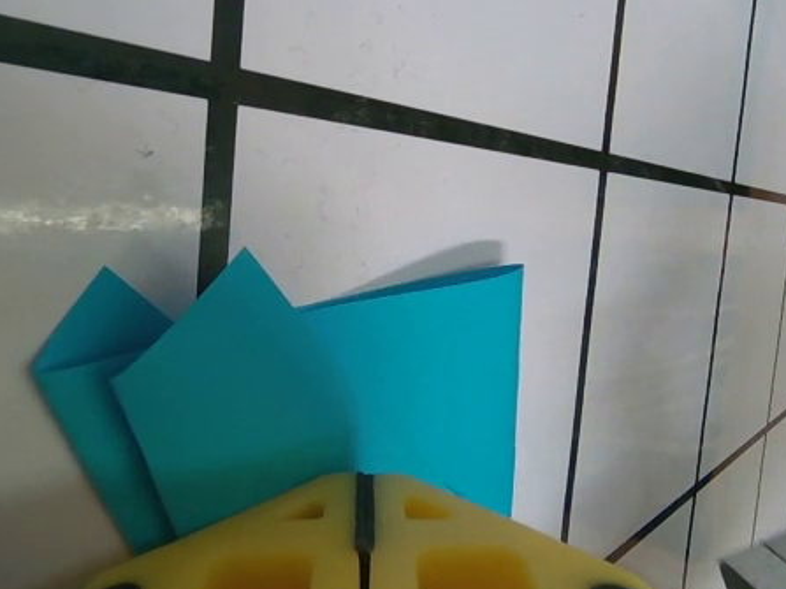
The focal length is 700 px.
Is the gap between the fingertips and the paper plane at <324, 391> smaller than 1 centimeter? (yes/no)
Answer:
no
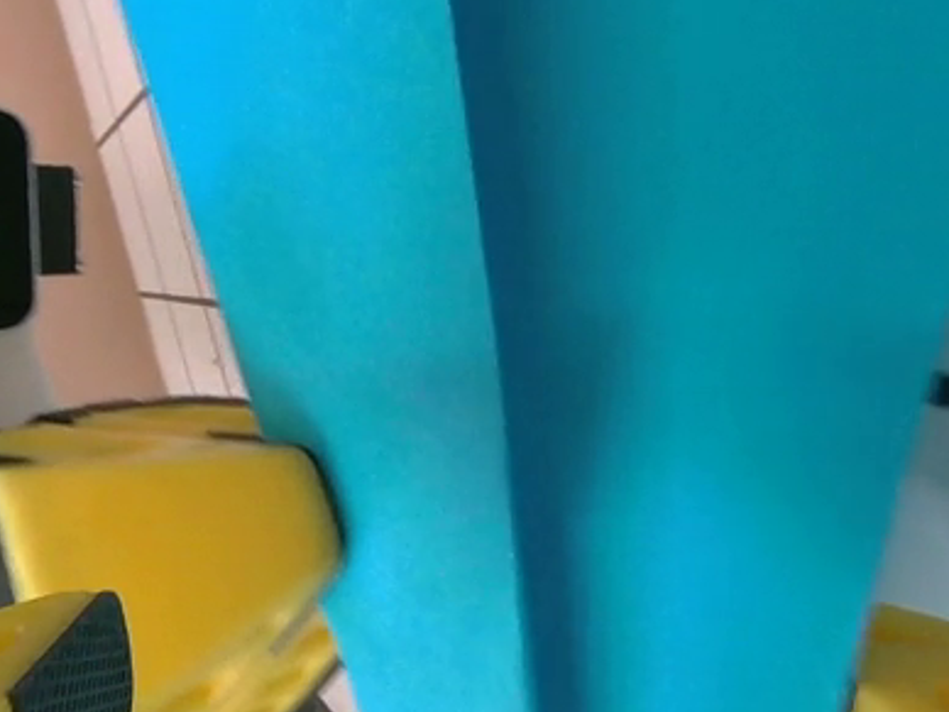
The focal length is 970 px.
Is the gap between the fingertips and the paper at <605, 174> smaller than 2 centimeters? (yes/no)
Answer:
no
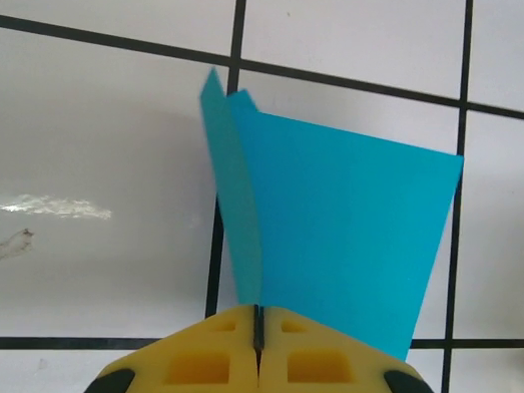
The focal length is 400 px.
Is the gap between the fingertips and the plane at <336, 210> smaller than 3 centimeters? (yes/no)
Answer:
no
